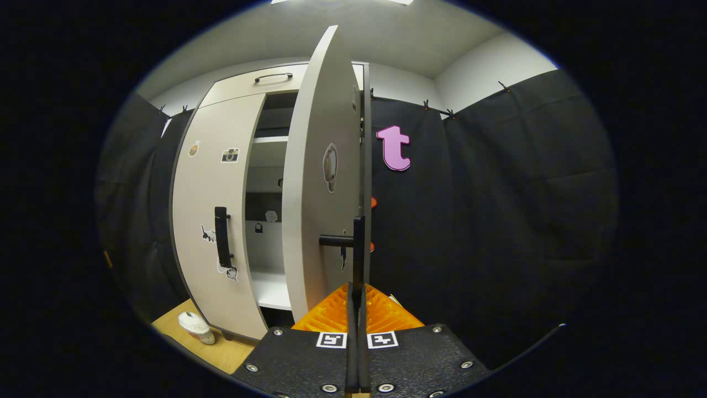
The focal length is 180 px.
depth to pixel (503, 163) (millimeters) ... 206
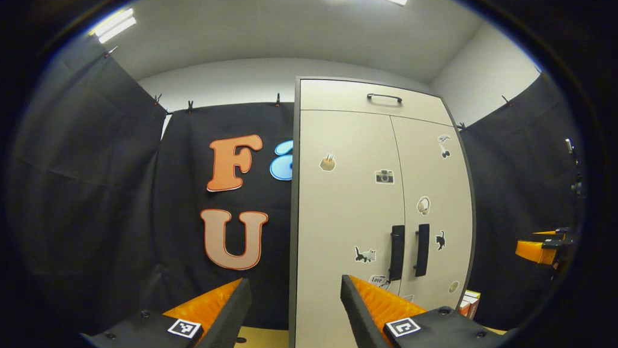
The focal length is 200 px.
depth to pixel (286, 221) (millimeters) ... 831
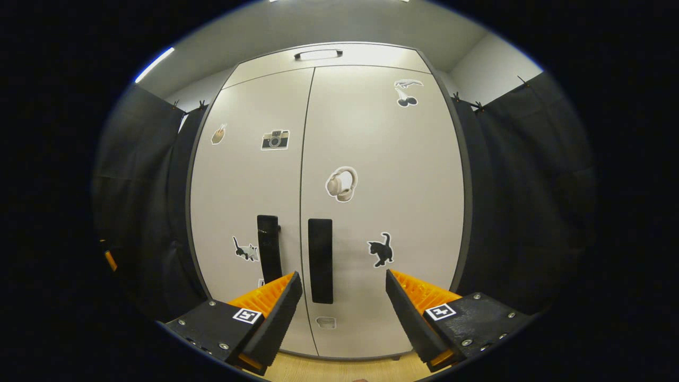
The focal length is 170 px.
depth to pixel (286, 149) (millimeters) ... 260
